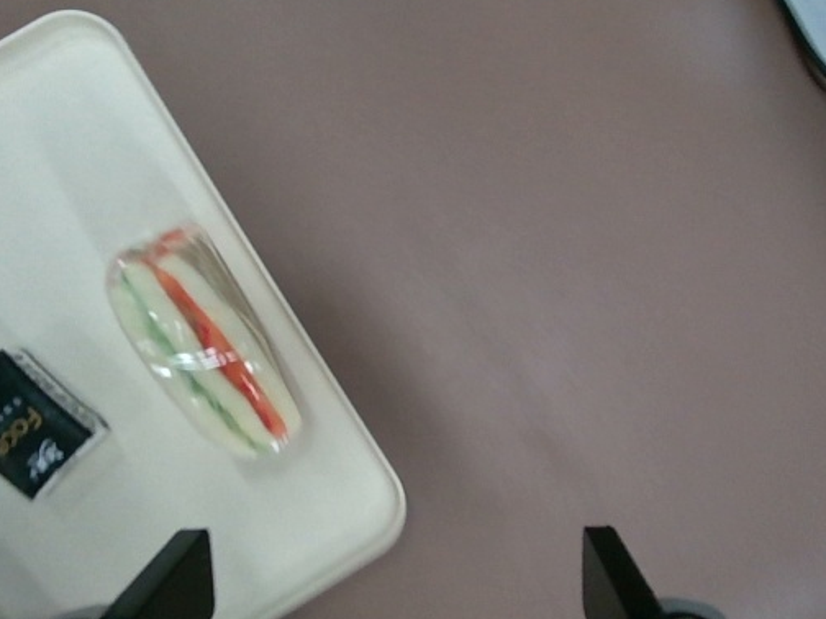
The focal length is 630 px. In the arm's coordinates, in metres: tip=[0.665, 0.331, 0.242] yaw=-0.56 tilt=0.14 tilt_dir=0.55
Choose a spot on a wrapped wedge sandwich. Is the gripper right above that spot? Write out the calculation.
Wrapped wedge sandwich: at (207, 341)
Where the gripper would land: (406, 400)
Offset right in the picture ≈ -0.108 m
Offset up in the picture ≈ 0.042 m
Picture right, in the arm's axes = (cos(yaw), sin(yaw)) = (cos(-0.56), sin(-0.56)) = (0.847, -0.531)
Picture up, in the arm's axes = (-sin(yaw), cos(yaw)) = (0.531, 0.847)
Move = offset right * picture right + offset up * picture up = -0.108 * (0.847, -0.531) + 0.042 * (0.531, 0.847) = (-0.069, 0.093) m
Goal = tip + move = (0.665, 0.331) + (-0.069, 0.093) = (0.596, 0.424) m
Distance to move = sqrt((-0.069)^2 + 0.093^2) = 0.116 m
Lined up (within 0.02 m)? 0.116 >= 0.02, so no
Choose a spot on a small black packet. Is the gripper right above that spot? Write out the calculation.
Small black packet: at (20, 423)
Where the gripper would land: (406, 400)
Offset right in the picture ≈ -0.218 m
Offset up in the picture ≈ -0.004 m
Picture right, in the arm's axes = (cos(yaw), sin(yaw)) = (cos(-0.56), sin(-0.56)) = (0.847, -0.531)
Picture up, in the arm's axes = (-sin(yaw), cos(yaw)) = (0.531, 0.847)
Move = offset right * picture right + offset up * picture up = -0.218 * (0.847, -0.531) + (-0.004) * (0.531, 0.847) = (-0.187, 0.112) m
Goal = tip + move = (0.665, 0.331) + (-0.187, 0.112) = (0.478, 0.443) m
Distance to move = sqrt((-0.187)^2 + 0.112^2) = 0.218 m
Lined up (within 0.02 m)? 0.218 >= 0.02, so no
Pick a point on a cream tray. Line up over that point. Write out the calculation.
Cream tray: at (27, 200)
Where the gripper would land: (406, 400)
Offset right in the picture ≈ -0.229 m
Offset up in the picture ≈ 0.128 m
Picture right, in the arm's axes = (cos(yaw), sin(yaw)) = (cos(-0.56), sin(-0.56)) = (0.847, -0.531)
Picture up, in the arm's axes = (-sin(yaw), cos(yaw)) = (0.531, 0.847)
Move = offset right * picture right + offset up * picture up = -0.229 * (0.847, -0.531) + 0.128 * (0.531, 0.847) = (-0.126, 0.230) m
Goal = tip + move = (0.665, 0.331) + (-0.126, 0.230) = (0.539, 0.561) m
Distance to move = sqrt((-0.126)^2 + 0.230^2) = 0.262 m
Lined up before the move (within 0.02 m)? 0.262 >= 0.02, so no
